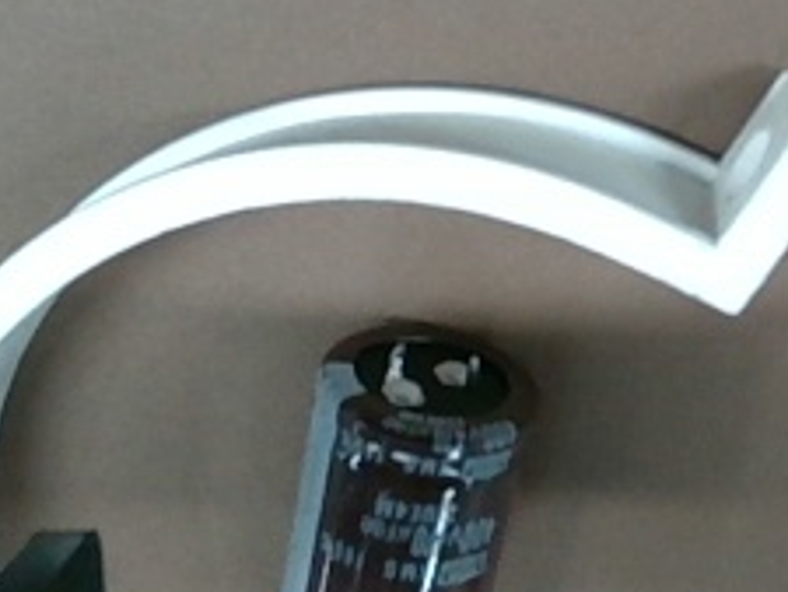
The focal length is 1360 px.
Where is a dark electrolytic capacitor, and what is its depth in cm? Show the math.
Location: (418, 408)
Edge pixels: (298, 499), (500, 544)
Apparent size = sqrt((500 - 298)^2 + (544 - 499)^2) = 207 px
Physical size: about 2.8 cm
Distance from the camera = focal length * physical size / apparent size = 1360 * 2.8 / 207 = 18.4 cm
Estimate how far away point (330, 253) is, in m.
0.197
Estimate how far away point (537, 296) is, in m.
0.196
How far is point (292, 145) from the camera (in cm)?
16.9
